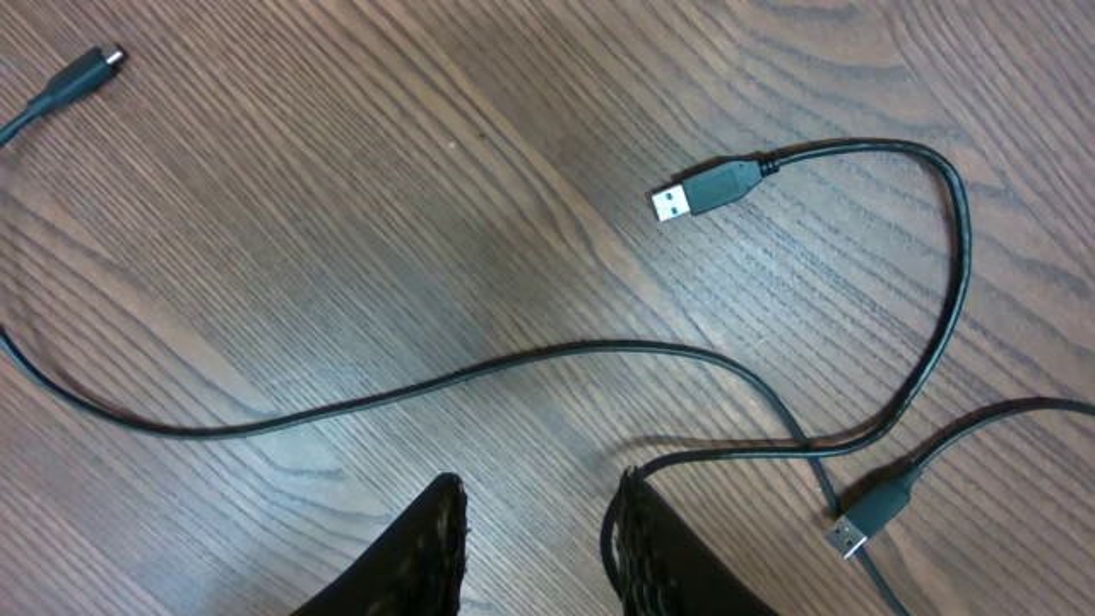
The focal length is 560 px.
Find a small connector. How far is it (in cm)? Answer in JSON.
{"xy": [721, 182], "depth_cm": 21.6}
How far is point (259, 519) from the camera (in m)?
0.26
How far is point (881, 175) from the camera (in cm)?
21.8
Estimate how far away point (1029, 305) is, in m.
0.22
